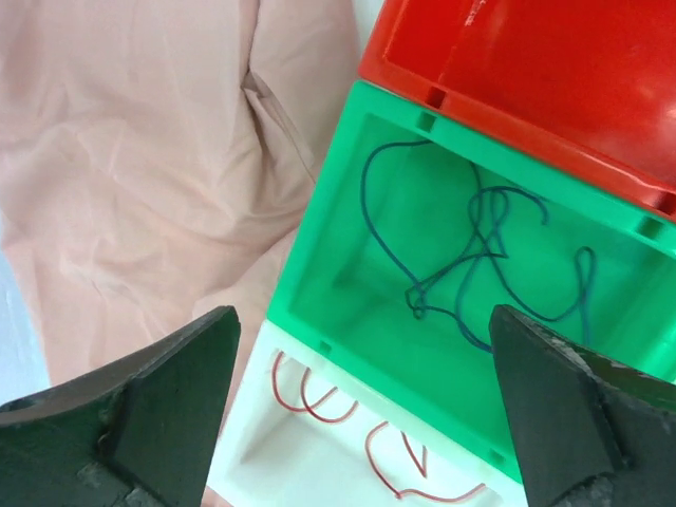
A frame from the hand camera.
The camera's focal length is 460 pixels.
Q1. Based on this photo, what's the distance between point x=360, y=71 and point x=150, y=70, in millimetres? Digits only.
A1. 190

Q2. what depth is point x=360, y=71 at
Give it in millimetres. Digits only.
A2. 183

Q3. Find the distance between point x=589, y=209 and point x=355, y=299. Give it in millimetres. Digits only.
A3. 136

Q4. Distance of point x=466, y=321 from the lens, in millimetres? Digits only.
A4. 260

